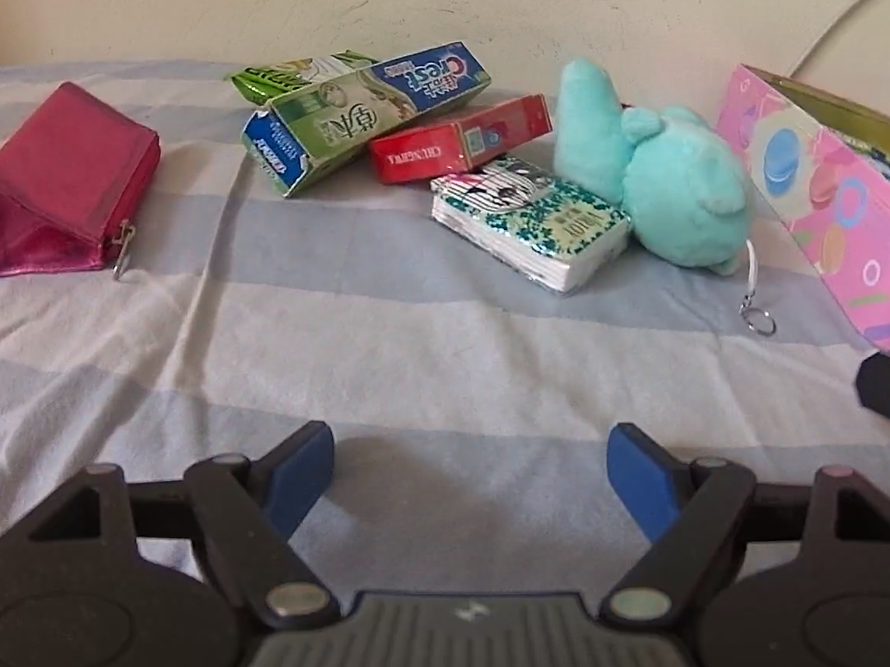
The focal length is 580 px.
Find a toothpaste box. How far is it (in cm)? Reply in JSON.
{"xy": [366, 116], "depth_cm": 28.1}
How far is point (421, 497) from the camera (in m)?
0.153
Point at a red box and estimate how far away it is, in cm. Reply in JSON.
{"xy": [460, 148], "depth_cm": 25.1}
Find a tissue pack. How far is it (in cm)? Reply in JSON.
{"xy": [530, 225], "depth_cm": 23.2}
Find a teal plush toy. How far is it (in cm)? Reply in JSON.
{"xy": [670, 179], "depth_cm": 22.7}
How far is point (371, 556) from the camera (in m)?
0.137
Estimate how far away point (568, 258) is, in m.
0.223
